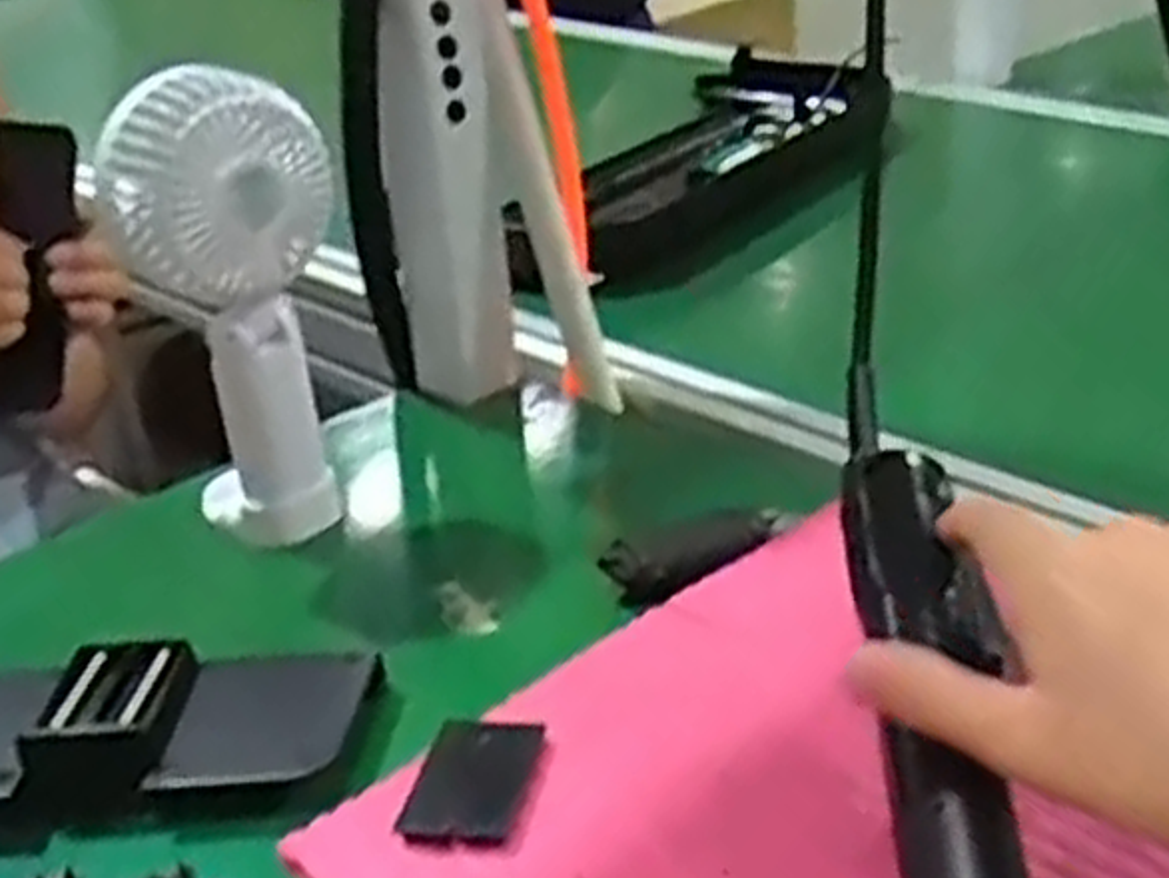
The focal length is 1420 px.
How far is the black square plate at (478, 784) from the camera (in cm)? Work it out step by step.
Opposite edges: (397, 832), (544, 727)
Real size ≈ 5.9 cm
Size in pixels = √((544 − 397)² + (832 − 727)²) = 181 px
Distance from the camera = focal length × real size ÷ size in pixels = 1420 × 5.9 ÷ 181 = 46.3 cm
